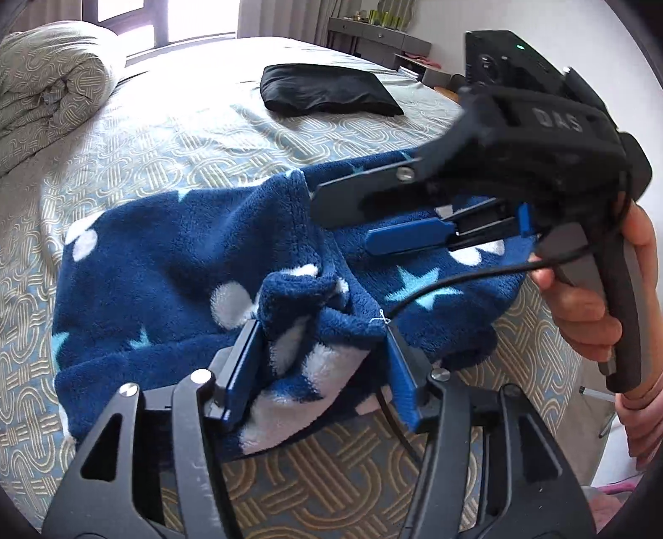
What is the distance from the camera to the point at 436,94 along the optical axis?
2.081ft

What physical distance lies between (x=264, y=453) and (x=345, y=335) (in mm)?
106

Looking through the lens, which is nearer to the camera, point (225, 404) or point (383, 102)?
point (225, 404)

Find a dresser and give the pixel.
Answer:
(373, 38)

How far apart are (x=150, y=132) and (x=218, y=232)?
338 mm

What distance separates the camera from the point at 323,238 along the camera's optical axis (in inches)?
6.01

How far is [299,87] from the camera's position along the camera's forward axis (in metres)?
0.394

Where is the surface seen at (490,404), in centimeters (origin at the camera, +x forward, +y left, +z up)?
(6.7, -5.5, -4.6)

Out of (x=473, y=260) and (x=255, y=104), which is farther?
(x=255, y=104)

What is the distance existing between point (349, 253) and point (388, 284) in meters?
0.034

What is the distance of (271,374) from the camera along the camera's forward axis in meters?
0.111

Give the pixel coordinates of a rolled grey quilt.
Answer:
(45, 89)

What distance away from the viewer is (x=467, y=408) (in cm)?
6.3

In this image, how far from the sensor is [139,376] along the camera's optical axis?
10.5 centimetres

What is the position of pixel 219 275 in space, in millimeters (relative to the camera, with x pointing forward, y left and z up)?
(148, 69, -4)

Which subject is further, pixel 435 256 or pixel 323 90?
pixel 323 90

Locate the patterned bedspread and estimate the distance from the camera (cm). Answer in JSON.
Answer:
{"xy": [163, 135], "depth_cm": 30.2}

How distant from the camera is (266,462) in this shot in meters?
0.126

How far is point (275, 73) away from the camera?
0.424 metres

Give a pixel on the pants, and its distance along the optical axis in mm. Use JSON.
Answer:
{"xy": [171, 265], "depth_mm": 147}

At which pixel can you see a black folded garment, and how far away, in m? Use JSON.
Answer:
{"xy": [326, 91], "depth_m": 0.403}

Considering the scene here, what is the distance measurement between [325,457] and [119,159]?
448 mm
